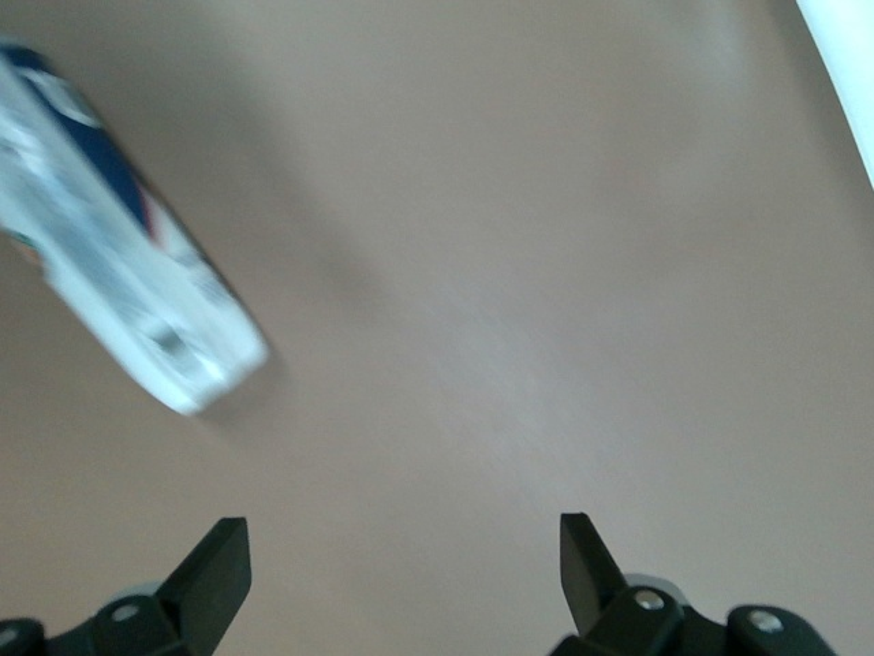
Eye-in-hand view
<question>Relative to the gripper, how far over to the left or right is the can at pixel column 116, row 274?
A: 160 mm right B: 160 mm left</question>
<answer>B</answer>
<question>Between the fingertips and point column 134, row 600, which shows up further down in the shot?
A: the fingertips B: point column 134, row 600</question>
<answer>B</answer>
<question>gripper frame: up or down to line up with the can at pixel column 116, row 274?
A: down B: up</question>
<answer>B</answer>
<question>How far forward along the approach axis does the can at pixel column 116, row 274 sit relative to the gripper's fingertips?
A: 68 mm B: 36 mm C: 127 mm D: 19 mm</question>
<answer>C</answer>
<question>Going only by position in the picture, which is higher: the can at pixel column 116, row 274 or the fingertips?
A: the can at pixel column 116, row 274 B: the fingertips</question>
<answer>A</answer>
